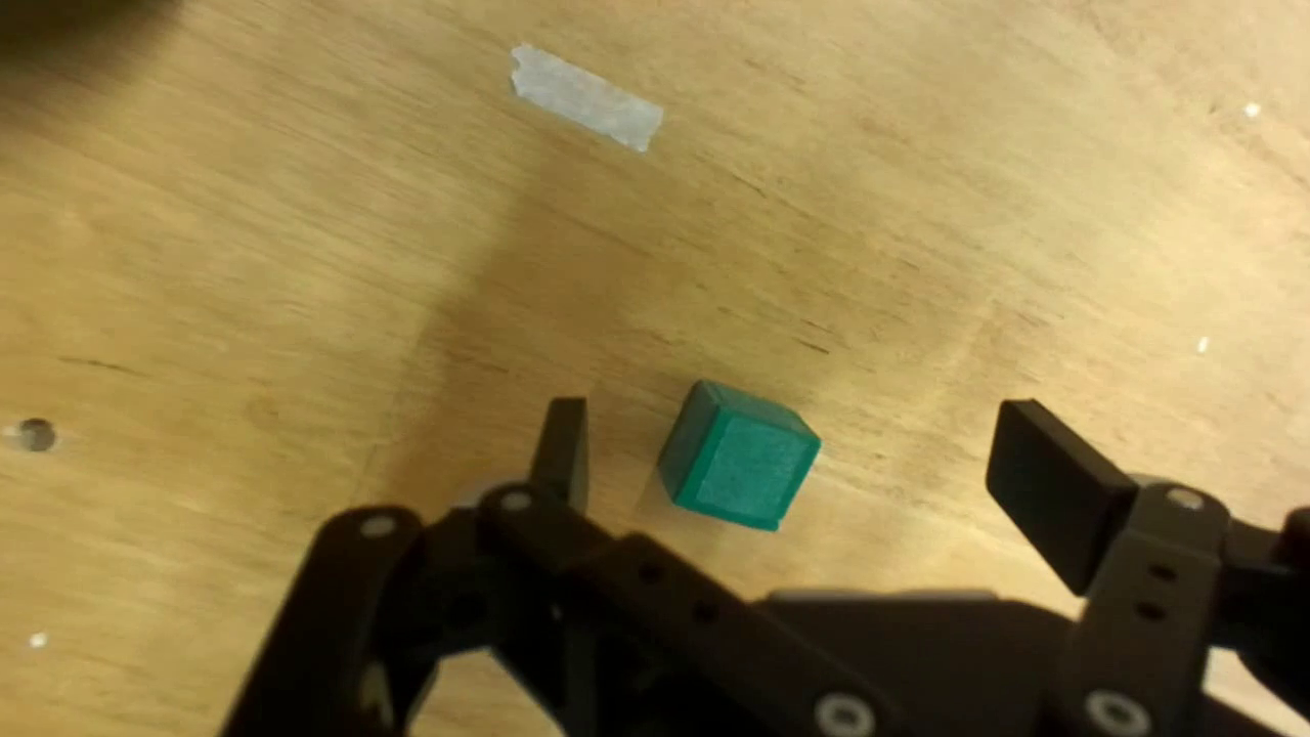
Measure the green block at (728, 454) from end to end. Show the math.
Actual size ≈ 4.2 cm
Edges: (672, 431), (801, 486)
Size in pixels = √((801 - 672)² + (486 - 431)²) = 140 px
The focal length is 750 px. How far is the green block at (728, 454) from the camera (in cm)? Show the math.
Depth = focal length × actual size / size in pixels = 750 × 4.2 / 140 = 22.5 cm
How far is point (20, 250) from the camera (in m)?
0.186
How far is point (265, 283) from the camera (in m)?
0.200
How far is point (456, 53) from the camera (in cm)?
19.0
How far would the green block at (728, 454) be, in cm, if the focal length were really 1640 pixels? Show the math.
Depth = focal length × actual size / size in pixels = 1640 × 4.2 / 140 = 49.2 cm
